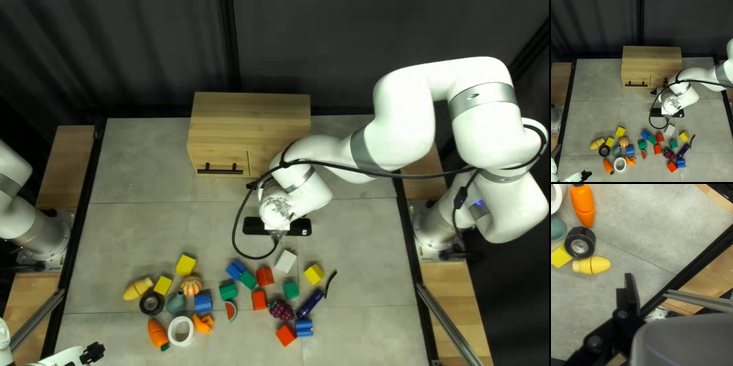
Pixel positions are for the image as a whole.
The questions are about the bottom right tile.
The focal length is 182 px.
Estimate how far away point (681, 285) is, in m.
0.414
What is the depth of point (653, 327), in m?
0.078
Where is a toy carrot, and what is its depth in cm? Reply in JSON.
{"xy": [584, 205], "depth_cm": 28.0}
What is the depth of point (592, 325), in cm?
57.4
